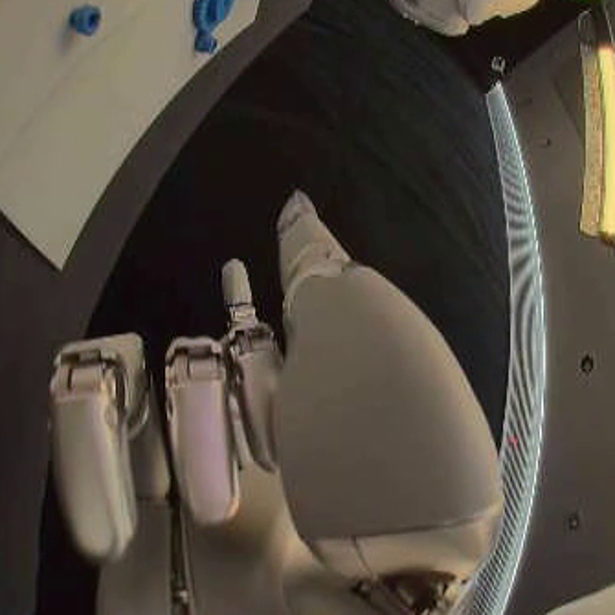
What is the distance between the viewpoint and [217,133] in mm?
342

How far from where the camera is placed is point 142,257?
0.280 m

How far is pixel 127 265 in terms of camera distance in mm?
271

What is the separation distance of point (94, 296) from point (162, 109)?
19.8cm

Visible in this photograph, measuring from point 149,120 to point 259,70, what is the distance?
0.929ft

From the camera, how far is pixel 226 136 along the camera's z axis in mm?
348

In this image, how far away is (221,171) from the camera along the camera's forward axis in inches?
13.35

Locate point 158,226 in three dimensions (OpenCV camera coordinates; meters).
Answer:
(-0.200, -0.088, 0.293)

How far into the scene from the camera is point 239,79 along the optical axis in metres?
0.367

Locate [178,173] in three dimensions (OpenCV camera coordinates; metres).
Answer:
(-0.185, -0.155, 0.311)

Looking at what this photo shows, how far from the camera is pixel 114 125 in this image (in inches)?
6.15

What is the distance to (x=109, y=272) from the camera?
25.8 cm

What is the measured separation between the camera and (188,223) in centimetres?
31.0

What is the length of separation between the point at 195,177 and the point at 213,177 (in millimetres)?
27

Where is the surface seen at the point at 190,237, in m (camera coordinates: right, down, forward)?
(-0.159, -0.076, 0.310)
